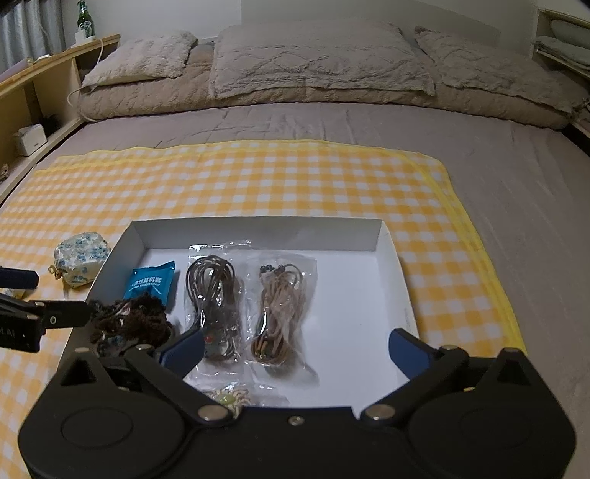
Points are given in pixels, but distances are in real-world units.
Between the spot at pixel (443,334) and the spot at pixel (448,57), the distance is 100.3 centimetres.
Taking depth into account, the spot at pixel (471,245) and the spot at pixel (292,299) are 27.8 centimetres apart.
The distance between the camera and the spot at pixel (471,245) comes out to 36.1 centimetres.
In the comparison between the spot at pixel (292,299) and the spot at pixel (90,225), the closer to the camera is the spot at pixel (292,299).
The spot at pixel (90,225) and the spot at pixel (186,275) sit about 27.5 centimetres from each other.
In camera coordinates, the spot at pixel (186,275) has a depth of 29.9 centimetres.
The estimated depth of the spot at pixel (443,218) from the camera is 40.4 centimetres.
